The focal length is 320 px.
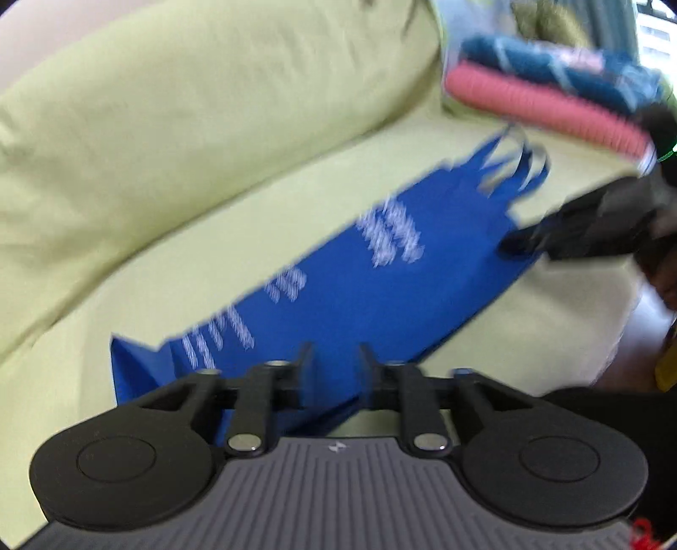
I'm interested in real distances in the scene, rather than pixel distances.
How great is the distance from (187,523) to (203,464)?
0.015 meters

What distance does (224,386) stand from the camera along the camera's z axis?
9.1cm

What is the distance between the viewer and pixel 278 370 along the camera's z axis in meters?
0.103

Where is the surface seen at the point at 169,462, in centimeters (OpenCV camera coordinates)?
(-3.4, 3.6, 5.0)

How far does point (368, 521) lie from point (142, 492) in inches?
1.60

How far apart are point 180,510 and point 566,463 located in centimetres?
7.4

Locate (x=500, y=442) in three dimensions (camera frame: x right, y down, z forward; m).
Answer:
(0.035, 0.035, 0.056)

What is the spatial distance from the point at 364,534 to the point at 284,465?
0.023m

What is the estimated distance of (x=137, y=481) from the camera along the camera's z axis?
0.042 m

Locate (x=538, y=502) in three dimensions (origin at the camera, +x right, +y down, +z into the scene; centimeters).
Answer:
(3.5, 3.9, 3.8)

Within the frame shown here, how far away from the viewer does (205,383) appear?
8.7cm

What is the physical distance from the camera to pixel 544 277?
0.263 metres

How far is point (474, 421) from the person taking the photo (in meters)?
0.069

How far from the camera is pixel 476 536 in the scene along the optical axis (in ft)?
0.112

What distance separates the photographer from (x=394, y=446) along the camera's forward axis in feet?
0.198

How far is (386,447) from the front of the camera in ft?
0.198

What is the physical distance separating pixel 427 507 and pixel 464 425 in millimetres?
37
